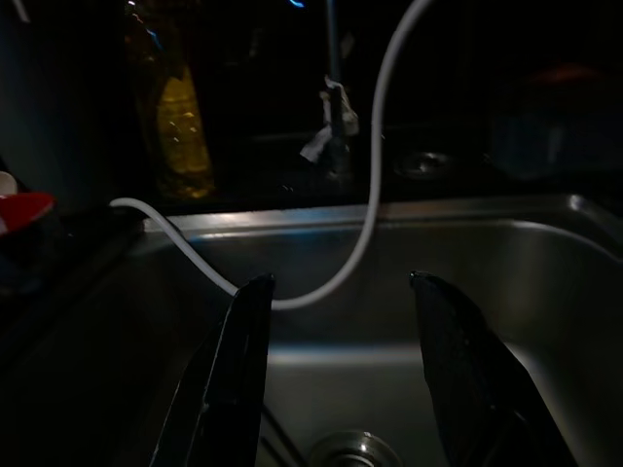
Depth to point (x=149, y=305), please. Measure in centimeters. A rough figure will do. 46 centimeters
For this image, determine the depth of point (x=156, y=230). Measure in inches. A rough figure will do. 19 inches
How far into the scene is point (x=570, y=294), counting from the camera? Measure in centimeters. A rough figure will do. 40 centimeters
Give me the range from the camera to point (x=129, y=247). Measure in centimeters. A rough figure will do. 47 centimeters
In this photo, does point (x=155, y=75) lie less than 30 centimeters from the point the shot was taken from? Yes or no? no
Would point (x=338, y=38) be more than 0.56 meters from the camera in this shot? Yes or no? no
